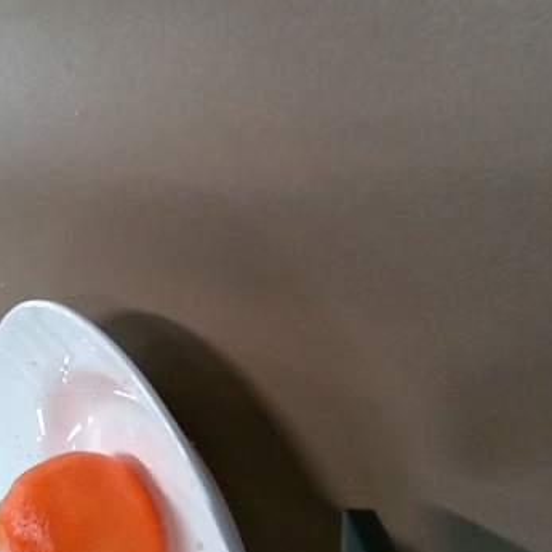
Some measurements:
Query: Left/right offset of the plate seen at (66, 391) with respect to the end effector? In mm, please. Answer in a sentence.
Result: Centering the tool tip on the plate seen at (66, 391) calls for a sideways translation of 52 mm left.
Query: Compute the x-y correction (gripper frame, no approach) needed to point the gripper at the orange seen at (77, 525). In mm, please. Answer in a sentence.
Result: The sideways and vertical offset from the gripper's axis to the orange seen at (77, 525) is 37 mm left and 33 mm down.
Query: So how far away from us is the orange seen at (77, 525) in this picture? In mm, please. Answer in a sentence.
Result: The orange seen at (77, 525) has a depth from the camera of 230 mm.
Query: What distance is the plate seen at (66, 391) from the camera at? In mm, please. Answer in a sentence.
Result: The image puts the plate seen at (66, 391) at a depth of 282 mm.
